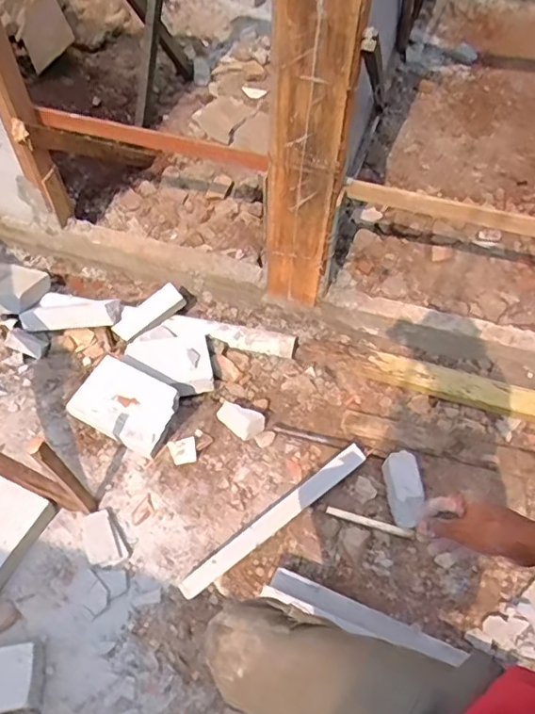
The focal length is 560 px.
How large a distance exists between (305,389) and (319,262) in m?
0.407

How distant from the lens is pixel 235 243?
6.732 ft

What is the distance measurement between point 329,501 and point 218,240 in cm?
104.7

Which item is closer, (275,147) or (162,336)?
(275,147)

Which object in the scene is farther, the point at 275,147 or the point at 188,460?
the point at 188,460

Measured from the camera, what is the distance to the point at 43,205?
1.902 meters

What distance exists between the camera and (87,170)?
83.69 inches

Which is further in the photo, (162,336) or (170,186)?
(170,186)

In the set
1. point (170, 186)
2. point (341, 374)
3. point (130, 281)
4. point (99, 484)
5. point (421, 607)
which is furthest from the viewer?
point (170, 186)

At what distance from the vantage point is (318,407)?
1.753 meters

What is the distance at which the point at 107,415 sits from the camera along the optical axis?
1586 mm

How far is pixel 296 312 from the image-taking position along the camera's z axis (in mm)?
1960

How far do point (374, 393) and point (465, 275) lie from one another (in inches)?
22.86

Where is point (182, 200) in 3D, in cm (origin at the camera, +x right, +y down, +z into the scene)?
(-33.9, -62.3, 223.1)

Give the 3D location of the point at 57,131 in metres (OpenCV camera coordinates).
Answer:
(-0.671, -0.723, 1.798)

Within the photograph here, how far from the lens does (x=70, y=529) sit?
146.1 centimetres

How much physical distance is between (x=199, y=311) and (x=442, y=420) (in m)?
0.928

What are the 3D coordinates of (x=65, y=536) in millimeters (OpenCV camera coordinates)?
(-522, 464, 1451)

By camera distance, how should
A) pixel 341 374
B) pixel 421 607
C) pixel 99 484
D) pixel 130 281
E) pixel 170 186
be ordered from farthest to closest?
pixel 170 186
pixel 130 281
pixel 341 374
pixel 99 484
pixel 421 607

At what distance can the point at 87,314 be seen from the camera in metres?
1.940

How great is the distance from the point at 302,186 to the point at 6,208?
1.123 metres

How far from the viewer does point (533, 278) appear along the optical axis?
6.561 feet

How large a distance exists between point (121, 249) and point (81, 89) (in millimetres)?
1067
